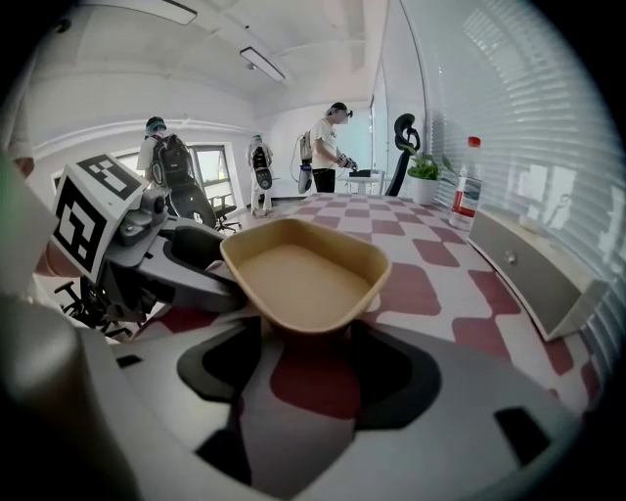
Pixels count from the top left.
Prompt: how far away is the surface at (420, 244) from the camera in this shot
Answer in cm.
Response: Its depth is about 21.9 cm.

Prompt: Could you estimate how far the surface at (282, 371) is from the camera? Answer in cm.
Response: Estimated at 8.4 cm.

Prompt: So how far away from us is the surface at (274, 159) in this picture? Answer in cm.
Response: I'd estimate 375.1 cm.

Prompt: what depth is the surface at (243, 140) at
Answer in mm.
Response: I'd say 3272 mm.

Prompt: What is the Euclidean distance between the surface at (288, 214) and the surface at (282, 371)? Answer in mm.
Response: That's roughly 365 mm.

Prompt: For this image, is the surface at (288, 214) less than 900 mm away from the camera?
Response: Yes.

